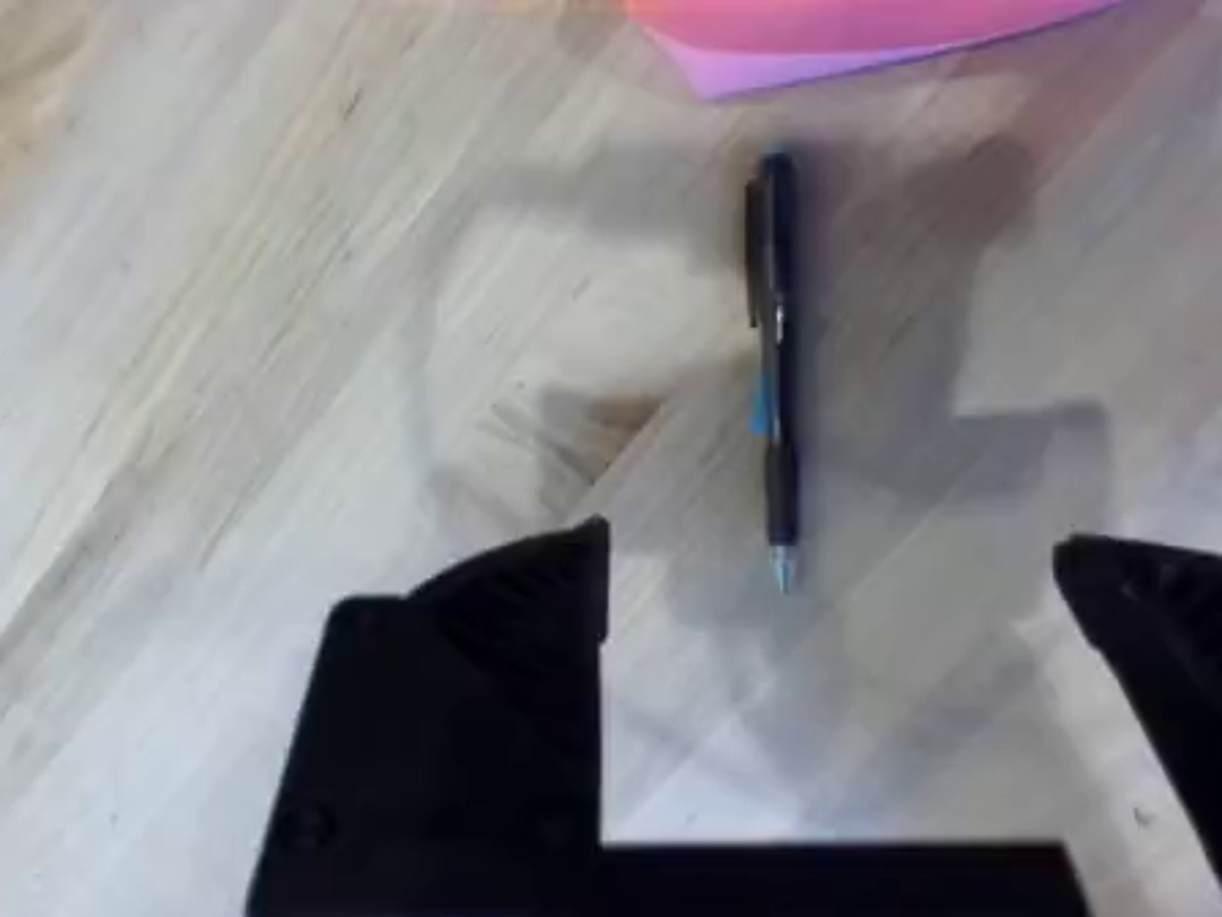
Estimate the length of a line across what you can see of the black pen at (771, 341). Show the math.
True span: about 12.9 cm
Opposite edges: (771, 154), (771, 549)
Apparent span = 549 - 154 = 395 px
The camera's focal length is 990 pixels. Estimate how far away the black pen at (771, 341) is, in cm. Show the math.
Depth = focal length * true span / apparent span = 990 * 12.9 / 395 = 32.3 cm
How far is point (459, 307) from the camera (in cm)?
34.5
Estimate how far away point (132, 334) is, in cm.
36.0
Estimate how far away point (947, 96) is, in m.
0.317
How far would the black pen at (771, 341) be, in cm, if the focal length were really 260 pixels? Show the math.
Depth = focal length * true span / apparent span = 260 * 12.9 / 395 = 8.5 cm
